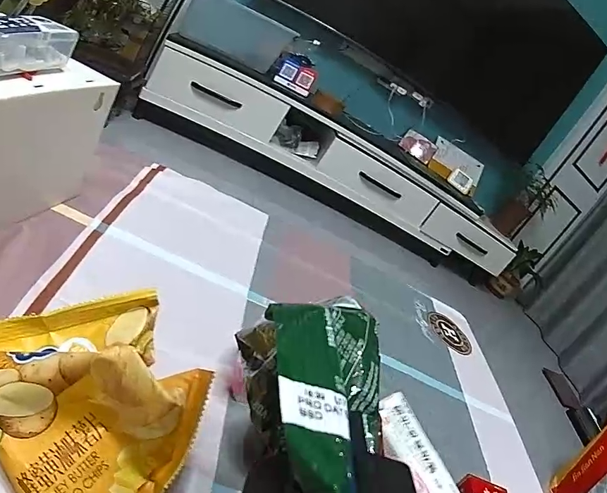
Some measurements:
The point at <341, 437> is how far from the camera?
0.089 metres
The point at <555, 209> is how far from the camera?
2.413 metres
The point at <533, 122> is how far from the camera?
2.083 metres
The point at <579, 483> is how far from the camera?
1.031 metres
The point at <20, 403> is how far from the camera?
0.160 metres
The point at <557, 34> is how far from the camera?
1.828 metres
